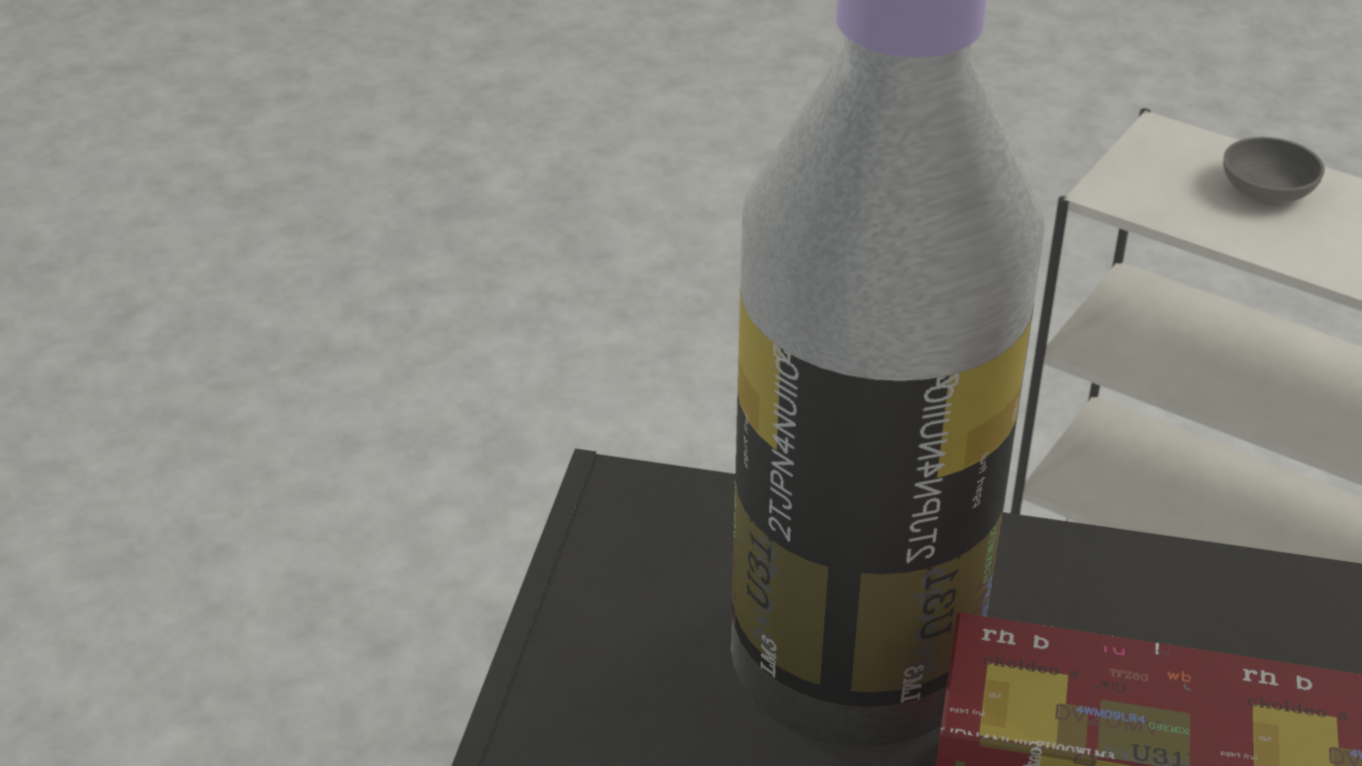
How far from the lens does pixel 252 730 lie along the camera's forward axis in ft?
7.321

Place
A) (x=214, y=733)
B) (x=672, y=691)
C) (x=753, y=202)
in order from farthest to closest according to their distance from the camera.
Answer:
1. (x=214, y=733)
2. (x=672, y=691)
3. (x=753, y=202)

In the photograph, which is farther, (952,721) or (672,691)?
(672,691)

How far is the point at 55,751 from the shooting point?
2.206 meters

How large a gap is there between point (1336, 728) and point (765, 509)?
136mm

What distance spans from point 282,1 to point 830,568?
11.075ft

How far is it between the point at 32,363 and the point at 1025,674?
255.4cm

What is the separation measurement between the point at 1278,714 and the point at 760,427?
13.3cm

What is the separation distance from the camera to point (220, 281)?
2.924m

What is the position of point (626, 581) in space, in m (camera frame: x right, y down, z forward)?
(-0.015, 0.055, 0.521)

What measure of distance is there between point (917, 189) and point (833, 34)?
3212mm

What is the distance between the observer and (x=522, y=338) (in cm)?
281.3

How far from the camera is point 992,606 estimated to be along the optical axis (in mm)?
514

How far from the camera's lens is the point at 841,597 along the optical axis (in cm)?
44.4

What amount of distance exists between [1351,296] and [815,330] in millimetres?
1199

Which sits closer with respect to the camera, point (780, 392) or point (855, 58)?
point (855, 58)

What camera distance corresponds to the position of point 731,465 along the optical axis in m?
2.595

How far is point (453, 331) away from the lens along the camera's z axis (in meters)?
2.825

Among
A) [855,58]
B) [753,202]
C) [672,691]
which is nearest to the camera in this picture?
[855,58]

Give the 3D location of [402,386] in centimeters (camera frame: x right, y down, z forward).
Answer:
(-40.3, 0.5, 272.6)

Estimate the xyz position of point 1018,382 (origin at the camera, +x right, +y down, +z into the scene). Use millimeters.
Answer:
(76, 0, 424)

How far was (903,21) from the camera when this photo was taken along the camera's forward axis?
367 mm

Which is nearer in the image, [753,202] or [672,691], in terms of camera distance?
[753,202]
